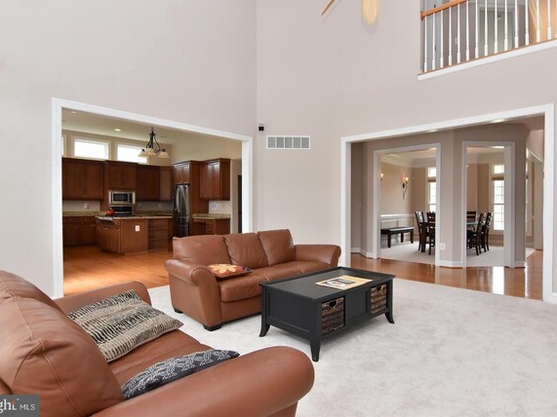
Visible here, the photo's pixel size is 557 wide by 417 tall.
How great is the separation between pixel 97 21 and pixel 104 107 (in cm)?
105

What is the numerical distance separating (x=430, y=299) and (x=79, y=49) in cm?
524

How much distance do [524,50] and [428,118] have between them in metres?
1.34

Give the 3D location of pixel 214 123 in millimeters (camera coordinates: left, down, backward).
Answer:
(1057, -1406, -5428)

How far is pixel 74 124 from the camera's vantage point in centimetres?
822

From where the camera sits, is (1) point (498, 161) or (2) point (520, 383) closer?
(2) point (520, 383)

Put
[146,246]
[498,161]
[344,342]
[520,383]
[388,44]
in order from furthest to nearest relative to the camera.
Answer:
1. [498,161]
2. [146,246]
3. [388,44]
4. [344,342]
5. [520,383]

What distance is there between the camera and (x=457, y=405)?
1905 millimetres

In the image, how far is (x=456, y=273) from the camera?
18.4 feet

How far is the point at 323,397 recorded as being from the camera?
6.57 ft

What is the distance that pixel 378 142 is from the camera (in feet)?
23.9

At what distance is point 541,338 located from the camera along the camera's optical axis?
9.38 feet

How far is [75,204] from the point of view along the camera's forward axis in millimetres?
9212

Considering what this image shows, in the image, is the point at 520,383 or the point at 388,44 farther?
the point at 388,44

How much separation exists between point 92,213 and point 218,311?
7.84m

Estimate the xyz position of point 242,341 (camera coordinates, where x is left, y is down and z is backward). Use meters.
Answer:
(0.31, 1.14, -2.82)

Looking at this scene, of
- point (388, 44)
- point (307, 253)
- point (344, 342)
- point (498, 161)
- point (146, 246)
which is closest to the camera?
point (344, 342)

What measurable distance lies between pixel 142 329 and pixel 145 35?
4.25 metres

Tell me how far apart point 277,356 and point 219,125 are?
4844 millimetres

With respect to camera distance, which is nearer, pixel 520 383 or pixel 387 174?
pixel 520 383

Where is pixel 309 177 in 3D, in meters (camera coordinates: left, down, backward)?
(-0.58, -0.57, -6.07)

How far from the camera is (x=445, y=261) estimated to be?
6.20 meters

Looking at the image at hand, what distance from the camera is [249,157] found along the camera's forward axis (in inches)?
235
